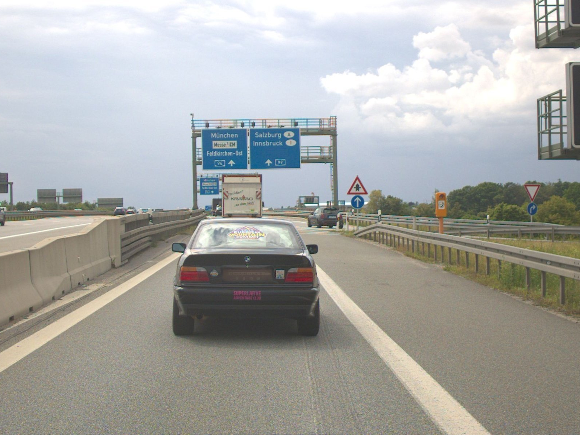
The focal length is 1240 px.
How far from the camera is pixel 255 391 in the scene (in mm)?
10080

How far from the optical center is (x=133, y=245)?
30.5 meters

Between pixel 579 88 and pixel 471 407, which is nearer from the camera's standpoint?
pixel 471 407

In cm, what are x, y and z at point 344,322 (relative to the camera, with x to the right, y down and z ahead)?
(70, 134, 1594)

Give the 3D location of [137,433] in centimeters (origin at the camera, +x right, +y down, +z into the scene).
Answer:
(-99, 140, 810)

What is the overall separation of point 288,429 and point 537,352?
211 inches

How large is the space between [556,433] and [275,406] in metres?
2.09

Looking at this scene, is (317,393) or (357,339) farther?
(357,339)

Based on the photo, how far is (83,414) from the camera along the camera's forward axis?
29.4 feet

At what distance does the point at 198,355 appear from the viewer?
12504mm

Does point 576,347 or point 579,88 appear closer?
point 576,347

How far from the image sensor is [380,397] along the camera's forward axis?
979 centimetres

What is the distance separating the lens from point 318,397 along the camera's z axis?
9807 mm

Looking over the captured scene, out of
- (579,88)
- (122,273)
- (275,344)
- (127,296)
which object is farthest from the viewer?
(122,273)

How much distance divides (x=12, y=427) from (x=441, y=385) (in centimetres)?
377

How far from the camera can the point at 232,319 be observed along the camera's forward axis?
12686 millimetres

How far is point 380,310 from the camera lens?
17961 mm

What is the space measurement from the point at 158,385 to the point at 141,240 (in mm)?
22505

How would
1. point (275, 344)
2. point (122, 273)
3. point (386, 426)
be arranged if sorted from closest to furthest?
1. point (386, 426)
2. point (275, 344)
3. point (122, 273)

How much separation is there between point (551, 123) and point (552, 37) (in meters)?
1.74

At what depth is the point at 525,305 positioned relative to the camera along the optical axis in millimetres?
19464

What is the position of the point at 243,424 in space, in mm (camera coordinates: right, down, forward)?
(-322, 1414, 8551)

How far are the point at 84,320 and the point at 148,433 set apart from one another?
26.1ft
